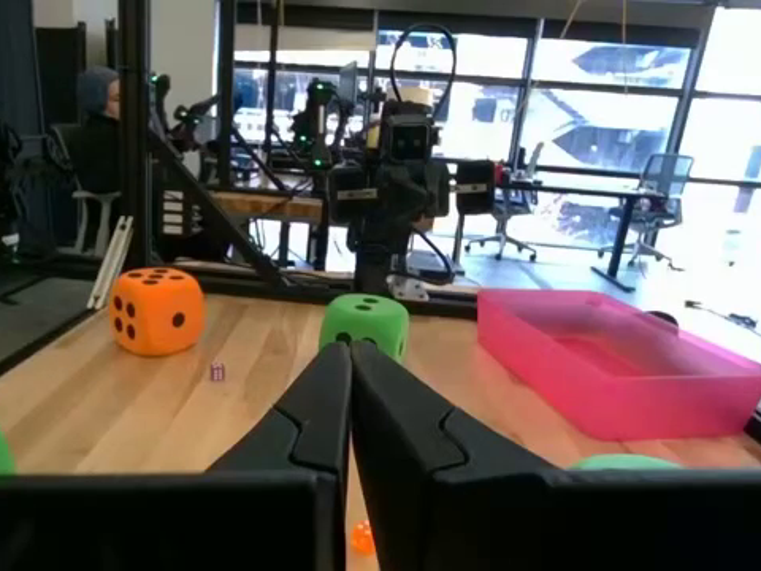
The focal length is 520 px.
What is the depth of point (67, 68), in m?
3.342
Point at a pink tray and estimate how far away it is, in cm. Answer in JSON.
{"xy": [641, 383], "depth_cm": 44.4}
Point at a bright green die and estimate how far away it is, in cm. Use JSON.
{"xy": [367, 318], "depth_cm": 51.3}
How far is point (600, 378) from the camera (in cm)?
44.7
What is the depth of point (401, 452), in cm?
6.8
